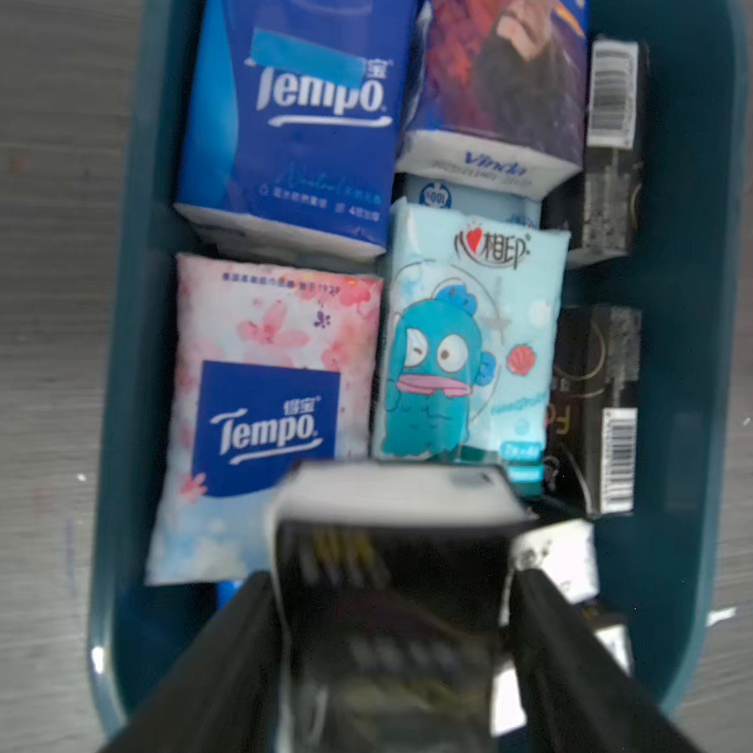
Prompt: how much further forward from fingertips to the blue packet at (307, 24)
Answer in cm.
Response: 7.1cm

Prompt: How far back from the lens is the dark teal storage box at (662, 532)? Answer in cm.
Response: 13.2cm

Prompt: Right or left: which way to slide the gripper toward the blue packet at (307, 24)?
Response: left

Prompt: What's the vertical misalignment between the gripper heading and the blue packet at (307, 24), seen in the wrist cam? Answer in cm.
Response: up 10.5cm

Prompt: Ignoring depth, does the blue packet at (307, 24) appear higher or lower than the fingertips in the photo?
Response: higher

